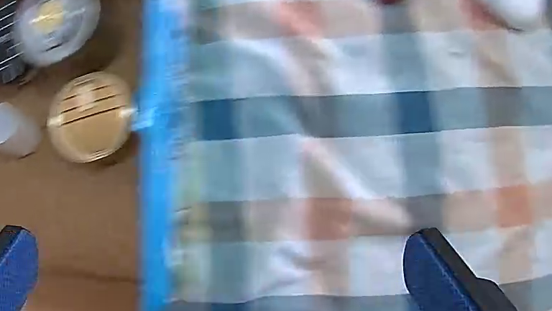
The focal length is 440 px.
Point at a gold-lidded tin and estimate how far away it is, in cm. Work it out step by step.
Location: (90, 116)
Edges: (85, 75), (95, 162)
Size in the image = √((95 - 85)² + (162 - 75)²) = 88 px
True size ≈ 6.9 cm
Depth = focal length × true size / size in the image = 440 × 6.9 / 88 = 34.5 cm
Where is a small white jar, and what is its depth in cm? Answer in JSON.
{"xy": [4, 127], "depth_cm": 33.6}
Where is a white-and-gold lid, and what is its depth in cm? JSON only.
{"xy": [57, 20], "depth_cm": 31.6}
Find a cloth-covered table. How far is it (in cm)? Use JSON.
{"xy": [402, 132], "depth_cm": 30.4}
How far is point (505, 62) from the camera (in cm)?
29.0
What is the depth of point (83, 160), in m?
0.328
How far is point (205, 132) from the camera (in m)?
0.330
